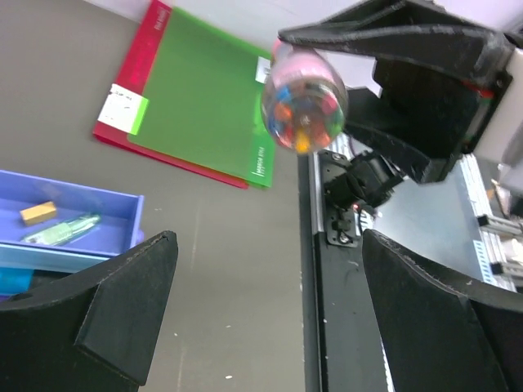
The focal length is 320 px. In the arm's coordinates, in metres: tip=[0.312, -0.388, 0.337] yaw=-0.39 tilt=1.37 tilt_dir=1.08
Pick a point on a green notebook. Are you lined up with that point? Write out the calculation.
Green notebook: at (202, 118)
Spot straight below the gripper: (164, 314)
Offset right in the picture ≈ 0.015 m
Offset up in the picture ≈ 0.311 m
Picture right, in the arm's axes = (cos(yaw), sin(yaw)) = (cos(-0.39), sin(-0.39)) = (0.925, -0.380)
Picture up, in the arm's axes = (-sin(yaw), cos(yaw)) = (0.380, 0.925)
Move = offset right × picture right + offset up × picture up = 0.015 × (0.925, -0.380) + 0.311 × (0.380, 0.925) = (0.132, 0.282) m
Target = tip + move = (0.312, -0.388) + (0.132, 0.282) = (0.444, -0.106) m
Length of the move = √(0.132² + 0.282²) = 0.311 m
Lined up (within 0.02 m)? 0.311 ≥ 0.02, so no
